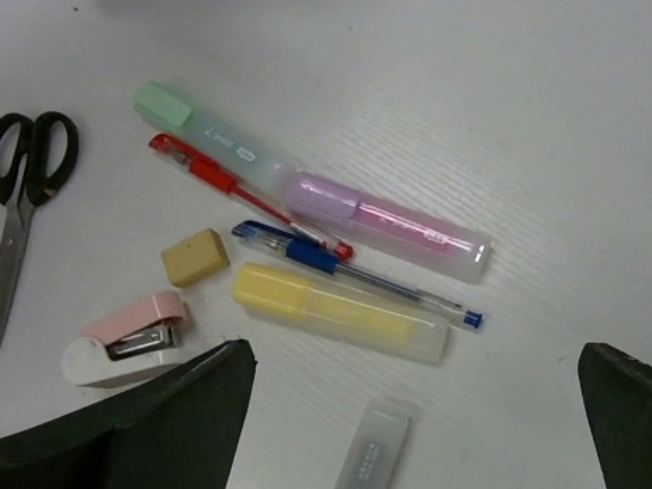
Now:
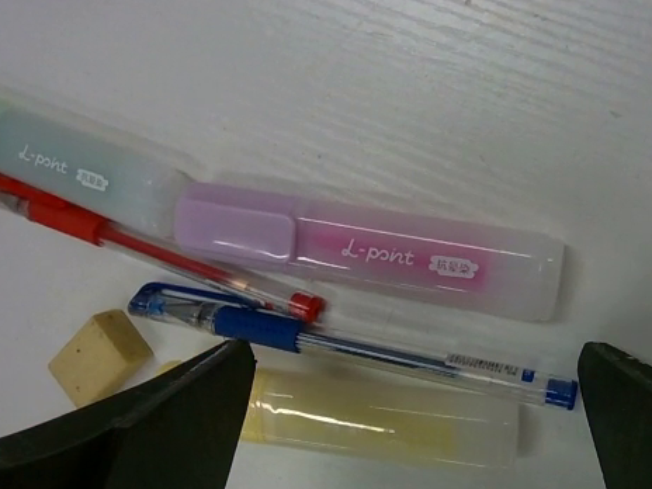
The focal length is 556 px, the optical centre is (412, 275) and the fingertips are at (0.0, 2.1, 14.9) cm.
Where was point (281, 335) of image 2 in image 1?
[326, 262]
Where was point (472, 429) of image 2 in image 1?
[422, 327]
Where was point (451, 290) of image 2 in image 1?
[430, 250]
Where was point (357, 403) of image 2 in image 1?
[361, 302]
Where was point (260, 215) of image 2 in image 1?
[340, 193]
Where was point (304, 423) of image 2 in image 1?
[327, 306]
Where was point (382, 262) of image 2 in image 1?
[399, 229]
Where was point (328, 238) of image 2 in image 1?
[372, 213]
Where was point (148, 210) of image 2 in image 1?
[272, 178]
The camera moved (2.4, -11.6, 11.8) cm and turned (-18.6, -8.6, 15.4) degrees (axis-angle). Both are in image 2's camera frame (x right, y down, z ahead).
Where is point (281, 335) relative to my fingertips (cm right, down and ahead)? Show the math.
Same point in image 1: (326, 262)
Lens distortion: small
Corrected for the turn = (326, 262) rotated by (18.6, 8.6, -15.4) degrees = (382, 90)
Disparity in y = 90 − 335 = -245 px
Pixels from centre = 90 − 275 = -185 px
Depth = (focal length × move down − pixels from centre × move ahead) ÷ disparity = (556 × (-11.6) − (-185) × 11.8) ÷ (-245) = (-6449.6 − (-2183)) ÷ (-245) = -4266.6 ÷ (-245) = 17.4 cm
Right of the camera = (x − centre x) × depth ÷ focal length = (281 − 412) × 17.4 ÷ 556 = -4.1 cm
Down from the camera = (y − centre y) × depth ÷ focal length = (335 − 275) × 17.4 ÷ 556 = 1.9 cm
Offset = (right, down, depth) − fingertips = (-4.1, 1.9, 17.4) − (0.0, 2.1, 14.9) = (-4.1, -0.2, 2.5) cm
Would closing now pinch that exact spot? no
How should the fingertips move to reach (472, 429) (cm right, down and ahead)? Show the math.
Same point in image 1: (422, 327)
Lens distortion: small
Corrected for the turn = (422, 327) rotated by (18.6, 8.6, -15.4) degrees = (496, 129)
Disparity in y = 129 − 429 = -300 px
Pixels from centre = 129 − 275 = -146 px
Depth = (focal length × move down − pixels from centre × move ahead) ÷ disparity = (556 × (-11.6) − (-146) × 11.8) ÷ (-300) = (-6449.6 − (-1722.8)) ÷ (-300) = -4726.8 ÷ (-300) = 15.8 cm
Right of the camera = (x − centre x) × depth ÷ focal length = (472 − 412) × 15.8 ÷ 556 = 1.7 cm
Down from the camera = (y − centre y) × depth ÷ focal length = (429 − 275) × 15.8 ÷ 556 = 4.4 cm
Offset = (right, down, depth) − fingertips = (1.7, 4.4, 15.8) − (0.0, 2.1, 14.9) = (1.7, 2.3, 0.9) cm
Would closing now pinch that exact spot? no
